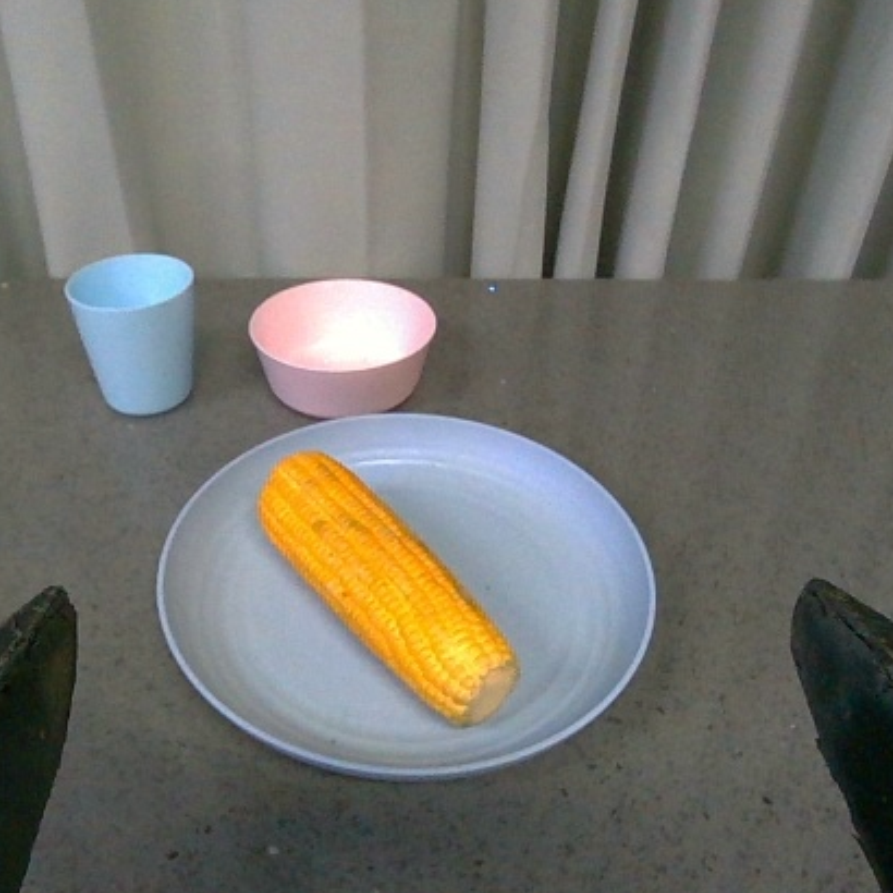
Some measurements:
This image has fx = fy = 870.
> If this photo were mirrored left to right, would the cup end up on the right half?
Yes.
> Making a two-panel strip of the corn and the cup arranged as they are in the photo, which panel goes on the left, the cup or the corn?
The cup.
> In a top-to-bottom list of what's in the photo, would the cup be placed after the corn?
No.
